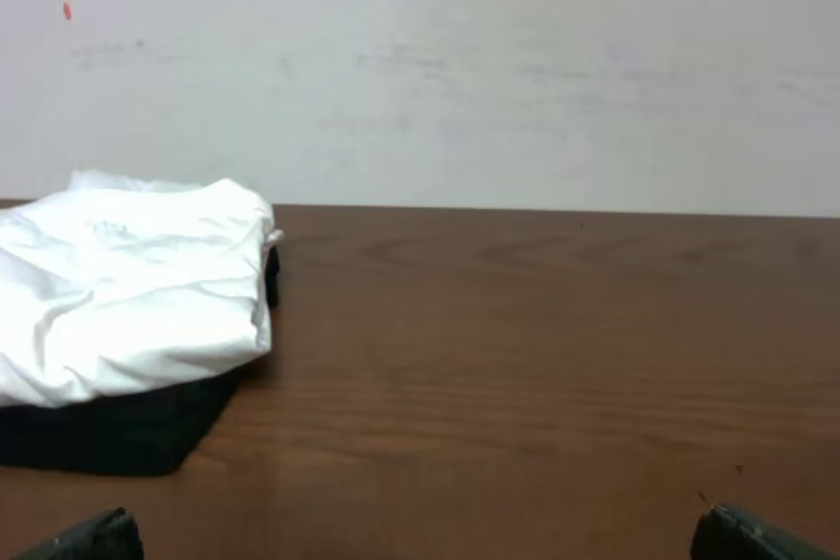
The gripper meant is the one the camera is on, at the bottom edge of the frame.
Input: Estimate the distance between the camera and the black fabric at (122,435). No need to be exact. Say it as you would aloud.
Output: Thirty-one centimetres
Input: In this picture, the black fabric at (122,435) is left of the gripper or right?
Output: Left
